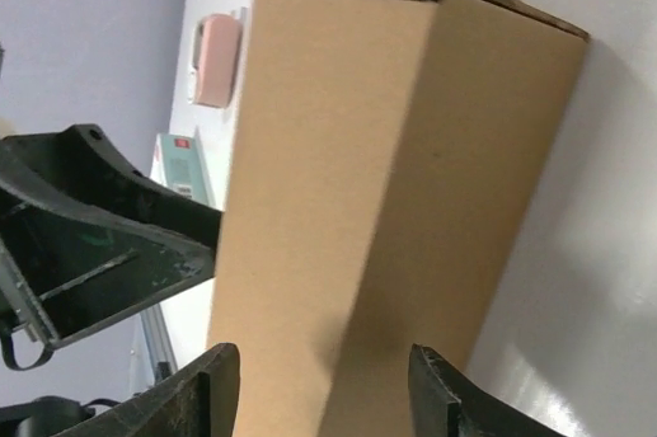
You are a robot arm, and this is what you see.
Horizontally, the box near (411, 80) is offset from the gripper to the right.
Depth-wise, along the approach, the box near (411, 80) lies in front of the fingers by 30 millimeters.
